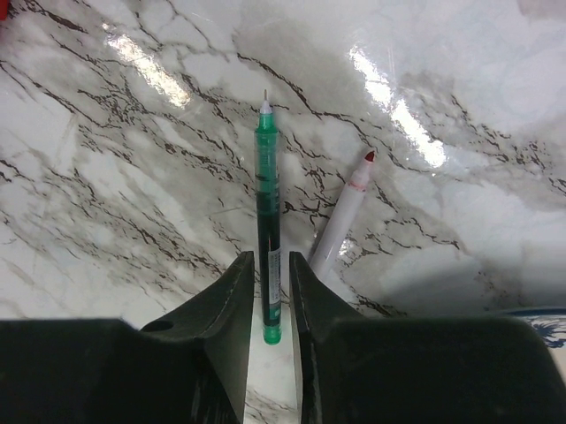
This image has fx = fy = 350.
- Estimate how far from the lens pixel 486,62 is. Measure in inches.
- ~4.7 in
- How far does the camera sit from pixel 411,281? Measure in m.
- ~0.165 m
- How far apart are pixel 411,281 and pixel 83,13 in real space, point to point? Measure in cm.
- ~17.1 cm
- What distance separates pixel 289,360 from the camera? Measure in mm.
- ~195 mm
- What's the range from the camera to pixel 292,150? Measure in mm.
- ~137 mm
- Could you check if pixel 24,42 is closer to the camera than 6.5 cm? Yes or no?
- no
